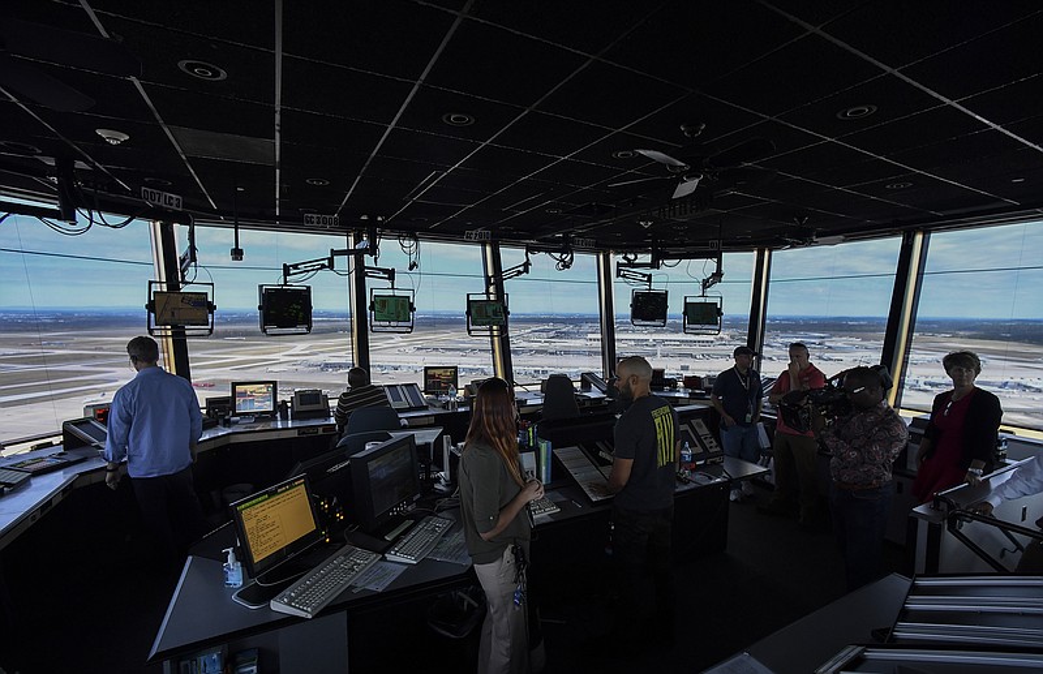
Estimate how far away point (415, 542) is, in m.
2.528
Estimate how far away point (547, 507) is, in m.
2.979
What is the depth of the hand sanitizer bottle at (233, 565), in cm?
214.8
